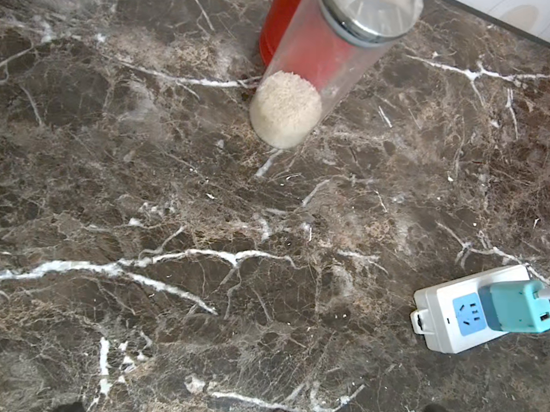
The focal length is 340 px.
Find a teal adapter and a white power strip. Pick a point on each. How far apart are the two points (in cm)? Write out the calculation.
Teal adapter: pixel (522, 312), depth ≈ 29.6 cm
White power strip: pixel (449, 318), depth ≈ 31.9 cm
Gap across the image ≈ 5.3 cm
Depth gap = 31.9 − 29.6 = 2.3 cm
Total distance = √(gap across the image² + depth gap²) = √(5.3² + 2.3²) = 5.8 cm
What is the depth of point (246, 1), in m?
0.357
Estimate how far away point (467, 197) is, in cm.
39.6
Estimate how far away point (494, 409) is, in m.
0.352
